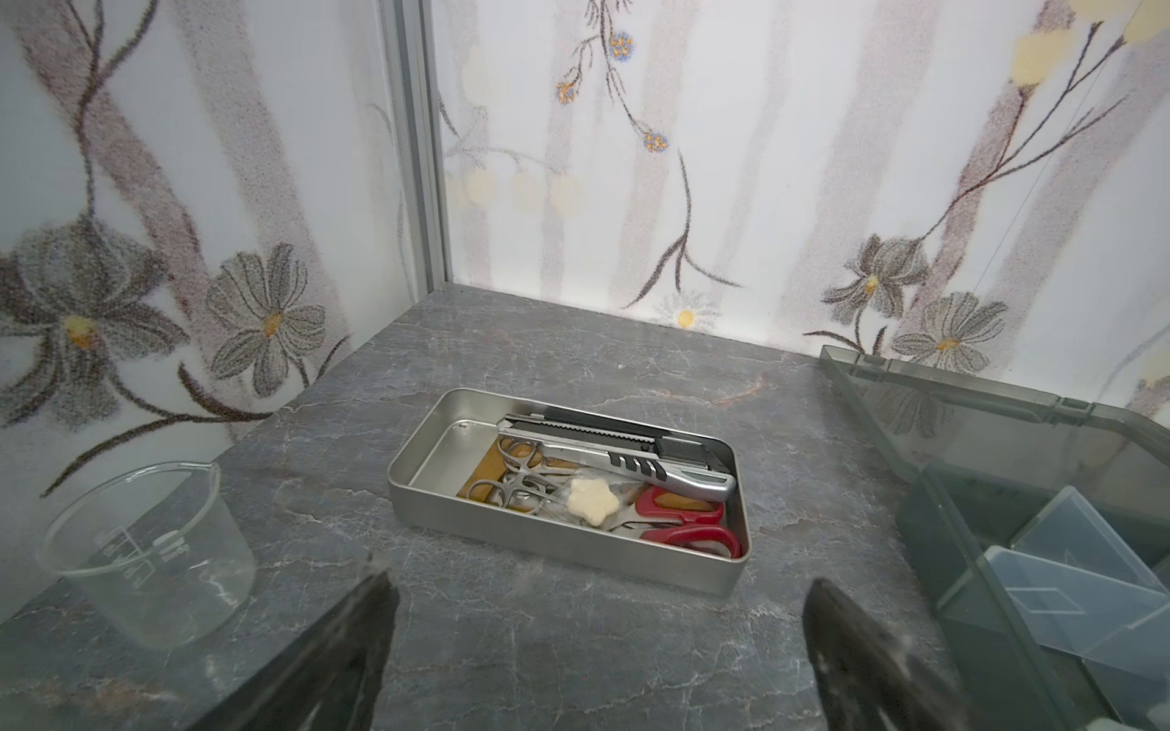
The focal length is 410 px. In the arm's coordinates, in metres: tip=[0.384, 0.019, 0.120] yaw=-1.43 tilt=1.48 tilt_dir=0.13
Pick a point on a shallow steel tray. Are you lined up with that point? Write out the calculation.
Shallow steel tray: at (557, 550)
Going straight down, the gripper lands: below the picture
Gap right in the picture ~ -0.009 m
Gap up in the picture ~ 0.079 m
Picture right, in the arm's axes = (cos(yaw), sin(yaw)) = (cos(-1.43), sin(-1.43)) = (0.140, -0.990)
Picture up, in the arm's axes = (-sin(yaw), cos(yaw)) = (0.990, 0.140)
Move = gap right * picture right + gap up * picture up = -0.009 * (0.140, -0.990) + 0.079 * (0.990, 0.140) = (0.077, 0.020) m
Goal = tip + move = (0.384, 0.019) + (0.077, 0.020) = (0.461, 0.039) m
Length of the move = sqrt(0.077**2 + 0.020**2) = 0.080 m
Lined up (within 0.02 m)? 0.080 >= 0.02, so no
